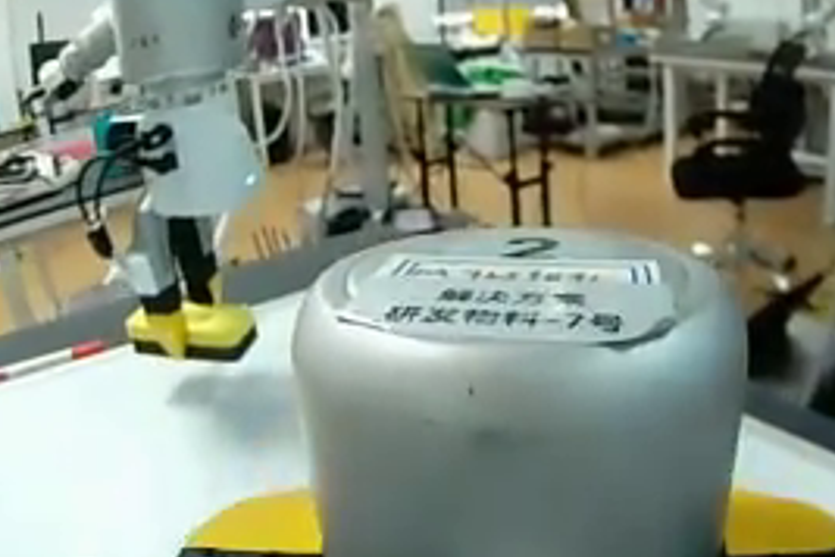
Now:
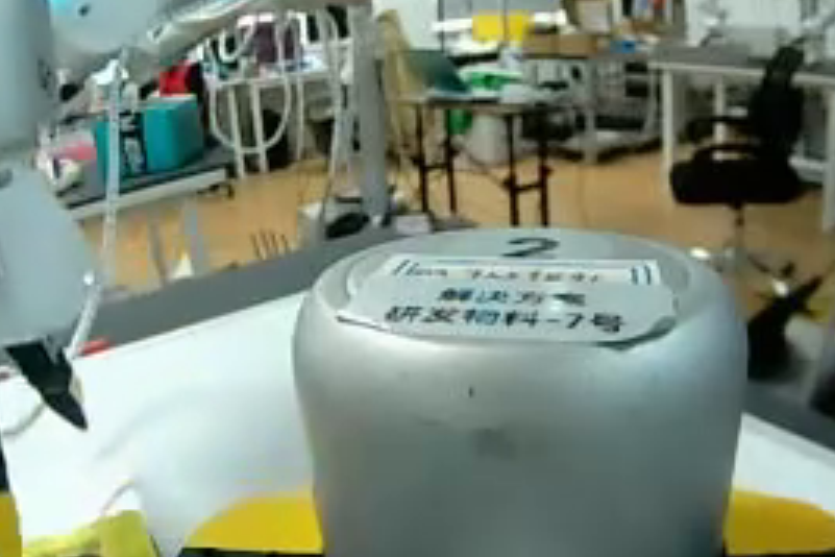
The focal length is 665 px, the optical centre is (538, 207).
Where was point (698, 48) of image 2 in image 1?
[700, 42]
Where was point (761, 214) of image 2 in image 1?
[762, 209]
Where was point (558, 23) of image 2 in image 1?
[559, 17]
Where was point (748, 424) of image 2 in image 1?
[748, 425]
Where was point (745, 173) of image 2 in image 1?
[747, 168]
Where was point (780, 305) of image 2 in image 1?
[781, 300]
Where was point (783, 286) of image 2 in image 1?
[784, 281]
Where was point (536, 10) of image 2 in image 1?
[537, 4]
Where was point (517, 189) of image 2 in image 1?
[518, 183]
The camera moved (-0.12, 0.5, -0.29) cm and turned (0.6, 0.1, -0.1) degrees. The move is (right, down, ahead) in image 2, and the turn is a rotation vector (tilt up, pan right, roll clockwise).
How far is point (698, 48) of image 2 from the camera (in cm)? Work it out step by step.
In image 1: (700, 42)
Lens distortion: small
With the camera's turn undone = (700, 42) rotated by (-0.6, -0.1, 0.1) degrees = (699, 50)
Disparity in y = 50 - 48 = 2 px, too small to triangulate
Depth: about 373.8 cm
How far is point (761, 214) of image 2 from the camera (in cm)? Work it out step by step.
In image 1: (762, 209)
Lens distortion: too large to triangulate
Depth: about 331.4 cm
